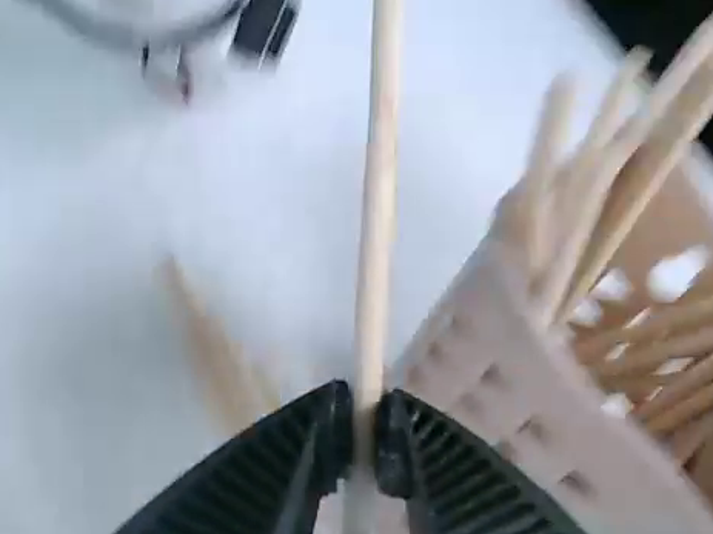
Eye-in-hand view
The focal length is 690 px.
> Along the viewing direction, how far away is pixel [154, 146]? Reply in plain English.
It's 35 centimeters away.
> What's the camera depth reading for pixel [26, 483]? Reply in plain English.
Somewhere near 26 centimeters.
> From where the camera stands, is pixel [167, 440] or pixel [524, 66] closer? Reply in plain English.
It looks like pixel [167, 440] is nearer.
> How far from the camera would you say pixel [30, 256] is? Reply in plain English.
About 30 centimeters.
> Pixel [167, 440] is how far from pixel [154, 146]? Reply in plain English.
15 centimeters or so.
